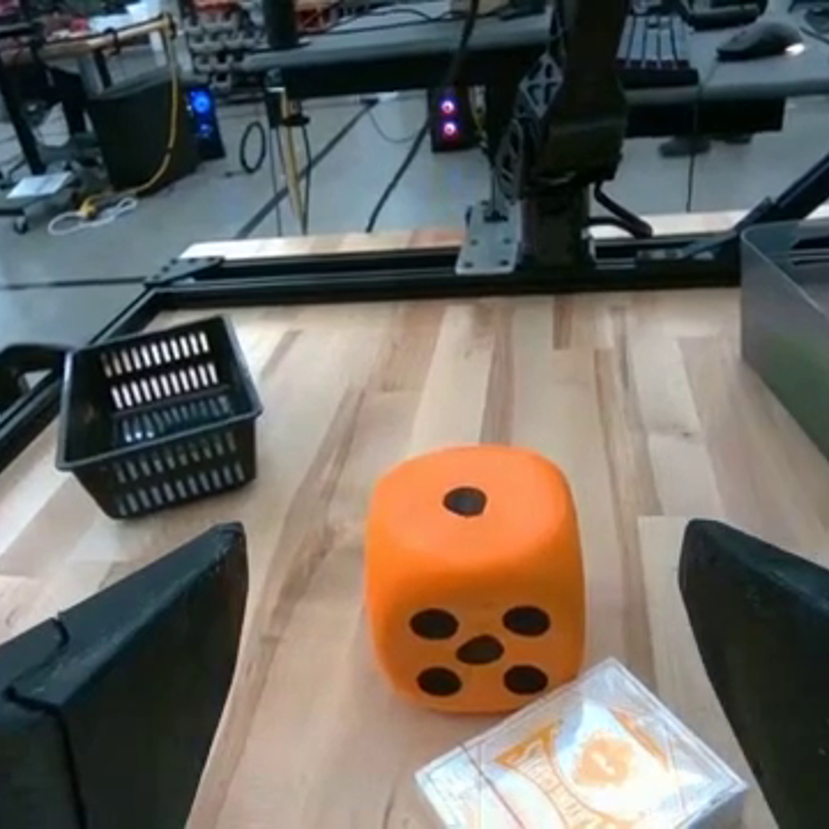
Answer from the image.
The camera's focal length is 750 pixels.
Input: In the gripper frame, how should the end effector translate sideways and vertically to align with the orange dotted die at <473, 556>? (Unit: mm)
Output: The gripper should go 15 mm right and 78 mm down.
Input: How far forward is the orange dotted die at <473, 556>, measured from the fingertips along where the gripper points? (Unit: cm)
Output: Close to 13.3 cm.
